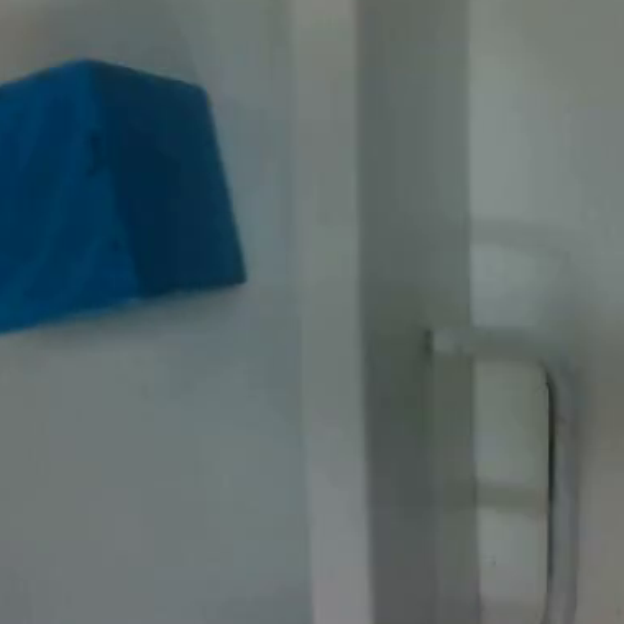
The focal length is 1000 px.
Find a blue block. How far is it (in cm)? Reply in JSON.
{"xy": [71, 191], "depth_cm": 21.1}
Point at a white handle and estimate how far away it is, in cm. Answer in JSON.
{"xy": [475, 344], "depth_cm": 23.1}
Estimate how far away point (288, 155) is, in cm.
25.0
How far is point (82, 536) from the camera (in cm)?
29.3
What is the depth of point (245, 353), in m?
0.263
